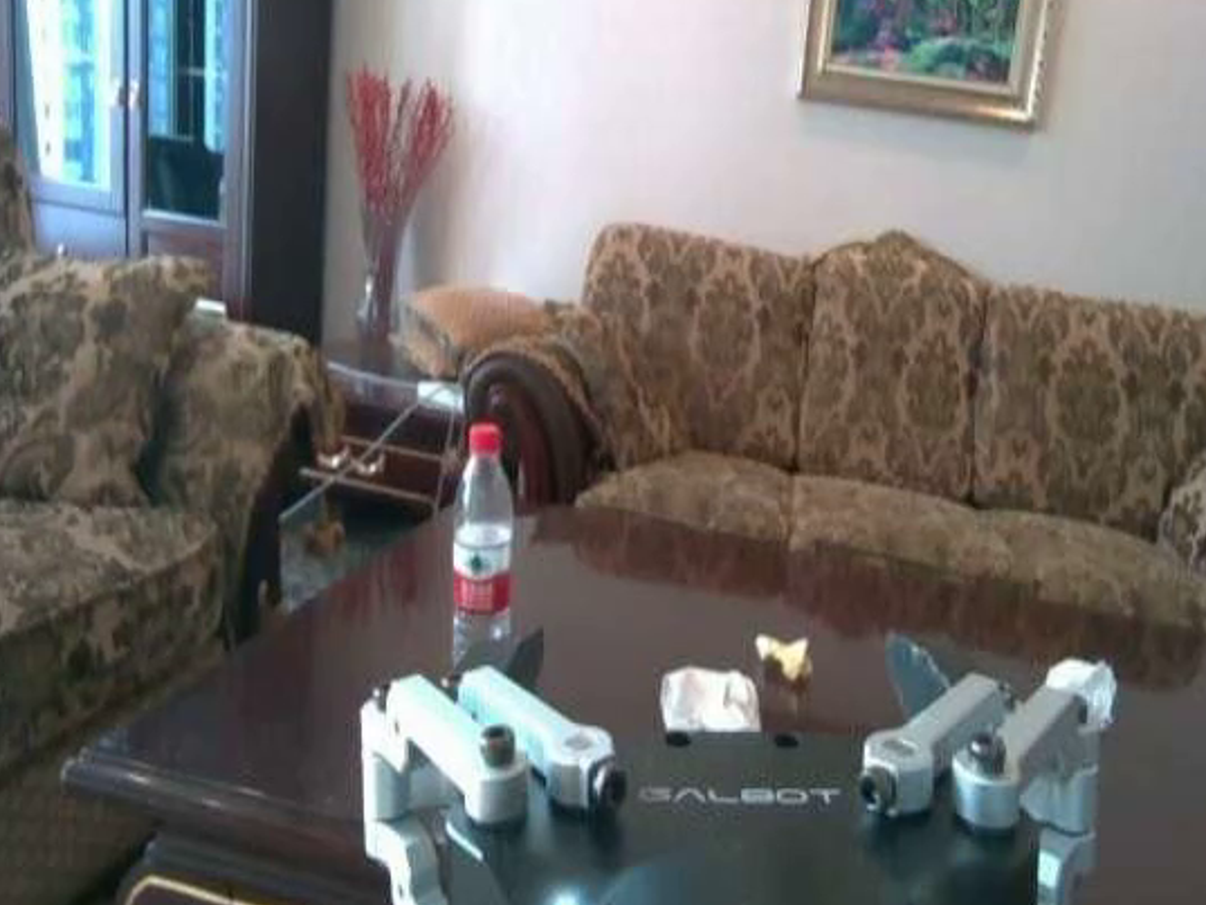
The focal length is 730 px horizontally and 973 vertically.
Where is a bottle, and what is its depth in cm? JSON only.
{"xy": [486, 499], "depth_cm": 77.3}
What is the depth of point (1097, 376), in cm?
215.6
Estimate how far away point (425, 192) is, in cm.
277.0
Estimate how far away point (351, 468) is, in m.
1.997
